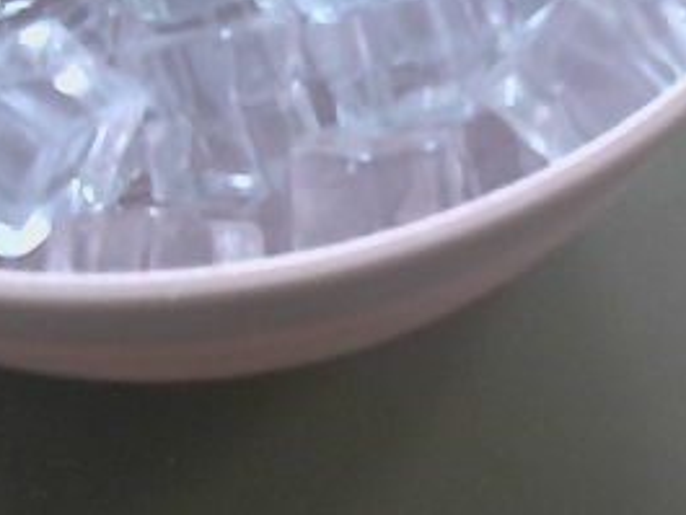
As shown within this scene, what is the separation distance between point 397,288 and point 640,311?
9.8cm

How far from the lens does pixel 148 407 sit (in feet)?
0.728

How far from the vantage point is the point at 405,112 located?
17.6cm

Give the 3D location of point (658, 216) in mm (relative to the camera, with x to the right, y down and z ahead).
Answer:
(64, -8, 239)

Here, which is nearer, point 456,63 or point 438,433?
point 456,63

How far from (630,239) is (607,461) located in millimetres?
47

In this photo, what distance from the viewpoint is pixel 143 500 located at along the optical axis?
0.214 metres

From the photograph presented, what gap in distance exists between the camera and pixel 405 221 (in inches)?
6.65

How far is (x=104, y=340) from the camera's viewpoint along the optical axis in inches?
5.67

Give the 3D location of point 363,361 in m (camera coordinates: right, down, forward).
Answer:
(0.004, 0.019, 0.225)

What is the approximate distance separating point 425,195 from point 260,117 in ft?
0.093

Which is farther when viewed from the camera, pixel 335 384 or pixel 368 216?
pixel 335 384

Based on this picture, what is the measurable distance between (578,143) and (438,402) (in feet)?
0.235

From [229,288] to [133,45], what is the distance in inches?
2.72

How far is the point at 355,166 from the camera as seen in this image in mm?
172

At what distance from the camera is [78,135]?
0.564 feet

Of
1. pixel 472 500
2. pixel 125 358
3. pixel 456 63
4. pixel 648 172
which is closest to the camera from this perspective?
pixel 125 358

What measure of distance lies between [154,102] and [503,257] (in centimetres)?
5.9

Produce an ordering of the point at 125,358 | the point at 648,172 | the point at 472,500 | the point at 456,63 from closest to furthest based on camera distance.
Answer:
the point at 125,358, the point at 456,63, the point at 472,500, the point at 648,172

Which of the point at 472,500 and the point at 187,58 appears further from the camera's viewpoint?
the point at 472,500

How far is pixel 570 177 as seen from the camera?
134 millimetres

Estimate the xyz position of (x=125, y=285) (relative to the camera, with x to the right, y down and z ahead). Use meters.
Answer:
(-0.022, 0.003, 0.126)

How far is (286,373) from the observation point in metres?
0.224
